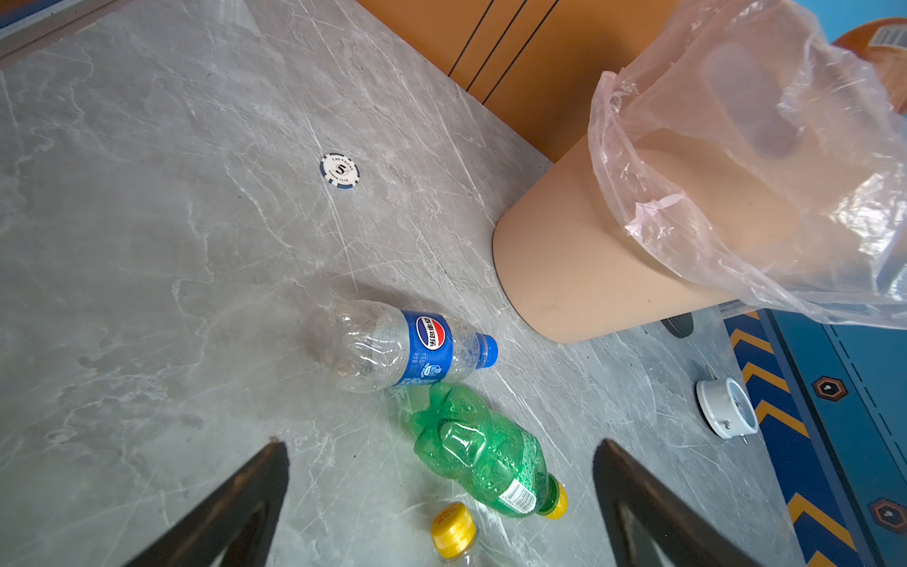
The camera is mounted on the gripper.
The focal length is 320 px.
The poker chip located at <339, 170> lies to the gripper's left.
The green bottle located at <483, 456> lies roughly 146 mm from the fingertips.
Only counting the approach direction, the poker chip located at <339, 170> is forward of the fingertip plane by 279 mm.
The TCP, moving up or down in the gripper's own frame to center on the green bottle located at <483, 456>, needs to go 115 mm down.
